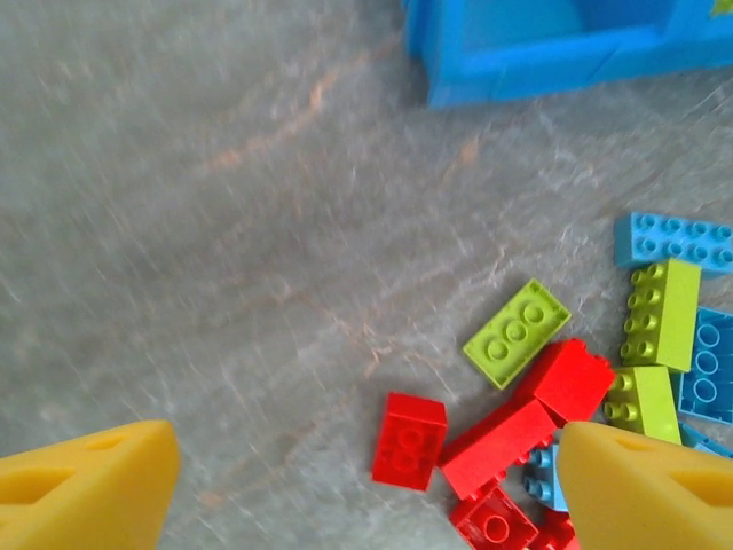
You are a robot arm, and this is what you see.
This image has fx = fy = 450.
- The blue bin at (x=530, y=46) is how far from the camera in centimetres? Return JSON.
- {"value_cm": 26.5}
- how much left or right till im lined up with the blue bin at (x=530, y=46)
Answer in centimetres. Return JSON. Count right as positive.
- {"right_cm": 9.6}
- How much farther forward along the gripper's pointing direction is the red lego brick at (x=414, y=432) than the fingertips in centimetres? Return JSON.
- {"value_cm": 10.9}
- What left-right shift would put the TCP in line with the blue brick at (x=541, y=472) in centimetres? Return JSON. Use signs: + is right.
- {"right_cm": 9.4}
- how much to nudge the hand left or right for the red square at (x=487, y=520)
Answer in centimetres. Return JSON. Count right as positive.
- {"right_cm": 6.3}
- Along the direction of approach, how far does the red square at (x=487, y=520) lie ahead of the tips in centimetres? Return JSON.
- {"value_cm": 8.5}
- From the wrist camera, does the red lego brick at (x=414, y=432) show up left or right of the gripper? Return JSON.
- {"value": "right"}
